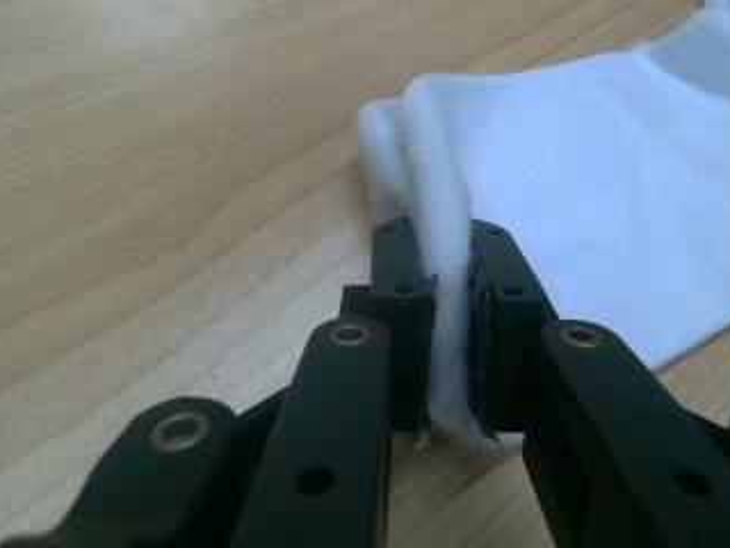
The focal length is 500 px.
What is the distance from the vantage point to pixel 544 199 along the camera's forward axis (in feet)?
0.376

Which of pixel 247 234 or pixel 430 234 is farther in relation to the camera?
pixel 247 234

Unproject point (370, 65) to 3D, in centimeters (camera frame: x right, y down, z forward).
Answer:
(0.2, -6.0, 14.2)

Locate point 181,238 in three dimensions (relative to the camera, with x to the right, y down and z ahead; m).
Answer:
(-0.041, -0.008, 0.116)

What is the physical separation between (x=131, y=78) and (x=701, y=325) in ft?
0.499

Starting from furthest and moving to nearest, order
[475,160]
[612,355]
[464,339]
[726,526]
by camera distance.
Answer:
[475,160], [464,339], [612,355], [726,526]

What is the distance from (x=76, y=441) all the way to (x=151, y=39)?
0.104 metres

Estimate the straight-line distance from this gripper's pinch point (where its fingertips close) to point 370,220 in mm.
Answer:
25

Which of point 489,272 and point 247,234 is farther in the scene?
point 247,234

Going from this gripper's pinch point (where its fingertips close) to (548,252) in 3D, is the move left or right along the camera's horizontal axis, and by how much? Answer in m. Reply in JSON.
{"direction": "right", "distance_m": 0.022}

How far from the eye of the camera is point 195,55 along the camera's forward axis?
13.8 cm

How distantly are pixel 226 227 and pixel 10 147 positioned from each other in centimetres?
5.4

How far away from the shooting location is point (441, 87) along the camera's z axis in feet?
0.370

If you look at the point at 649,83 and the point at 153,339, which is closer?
the point at 153,339

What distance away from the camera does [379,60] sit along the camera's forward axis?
14.3cm

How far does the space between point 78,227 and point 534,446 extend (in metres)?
0.105

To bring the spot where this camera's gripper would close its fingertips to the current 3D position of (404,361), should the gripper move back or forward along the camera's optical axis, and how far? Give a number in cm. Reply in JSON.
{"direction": "back", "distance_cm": 3.0}

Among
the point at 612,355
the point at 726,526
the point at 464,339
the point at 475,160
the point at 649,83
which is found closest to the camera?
the point at 726,526

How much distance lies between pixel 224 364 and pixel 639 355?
0.086m

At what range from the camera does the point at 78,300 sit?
10.8 cm

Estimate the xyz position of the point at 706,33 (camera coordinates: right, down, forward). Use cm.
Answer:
(10.4, -7.4, 14.3)

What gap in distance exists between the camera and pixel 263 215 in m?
0.119

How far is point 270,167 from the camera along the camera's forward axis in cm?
12.5

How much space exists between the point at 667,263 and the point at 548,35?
0.087 metres

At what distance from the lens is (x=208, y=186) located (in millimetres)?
122

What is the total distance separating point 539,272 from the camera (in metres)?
0.104

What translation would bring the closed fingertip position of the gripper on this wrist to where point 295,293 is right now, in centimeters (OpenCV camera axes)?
(-3.4, 0.2, 0.2)
